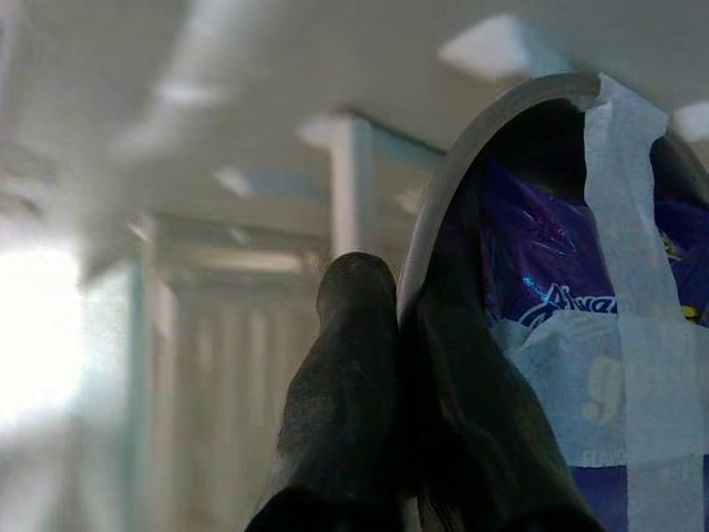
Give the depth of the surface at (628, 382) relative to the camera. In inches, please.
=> around 4.2 in
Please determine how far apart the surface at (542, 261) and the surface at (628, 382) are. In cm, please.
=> around 3.6 cm
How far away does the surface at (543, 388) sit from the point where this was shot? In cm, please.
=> around 9.9 cm
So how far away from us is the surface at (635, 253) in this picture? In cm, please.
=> around 11.7 cm
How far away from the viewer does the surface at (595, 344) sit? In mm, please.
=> around 104 mm
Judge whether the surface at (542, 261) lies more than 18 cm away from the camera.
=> no
